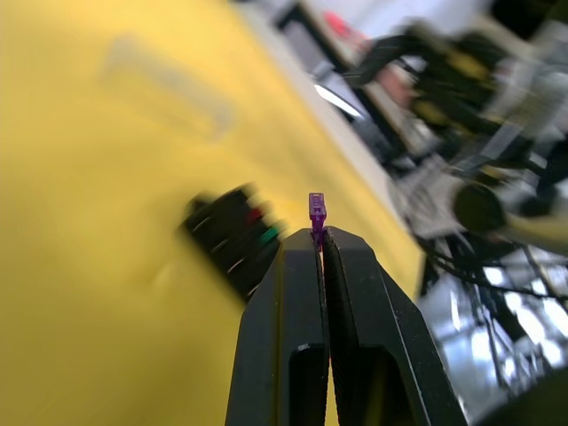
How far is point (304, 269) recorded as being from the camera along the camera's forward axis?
71 millimetres

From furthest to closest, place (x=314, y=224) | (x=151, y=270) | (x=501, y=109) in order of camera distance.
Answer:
(x=501, y=109), (x=151, y=270), (x=314, y=224)

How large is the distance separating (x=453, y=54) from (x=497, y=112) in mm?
49

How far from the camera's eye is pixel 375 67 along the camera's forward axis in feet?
0.81

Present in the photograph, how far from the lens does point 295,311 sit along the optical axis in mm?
63

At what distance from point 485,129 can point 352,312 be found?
0.681 ft

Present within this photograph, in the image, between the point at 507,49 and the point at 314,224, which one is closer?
the point at 314,224

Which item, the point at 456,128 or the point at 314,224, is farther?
the point at 456,128

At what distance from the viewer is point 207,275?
181 millimetres

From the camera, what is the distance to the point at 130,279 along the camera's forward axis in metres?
0.15

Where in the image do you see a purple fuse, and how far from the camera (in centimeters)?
[317,206], 9.8 centimeters

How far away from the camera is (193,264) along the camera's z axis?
17.9 centimetres

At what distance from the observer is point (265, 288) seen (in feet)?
0.23

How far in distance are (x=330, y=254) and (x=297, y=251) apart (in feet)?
0.04

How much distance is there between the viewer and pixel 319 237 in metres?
0.10

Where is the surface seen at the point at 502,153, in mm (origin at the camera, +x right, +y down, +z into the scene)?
(138, -38, 218)

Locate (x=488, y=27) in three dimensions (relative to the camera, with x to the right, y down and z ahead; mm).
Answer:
(133, -120, 223)

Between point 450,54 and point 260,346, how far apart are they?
242mm
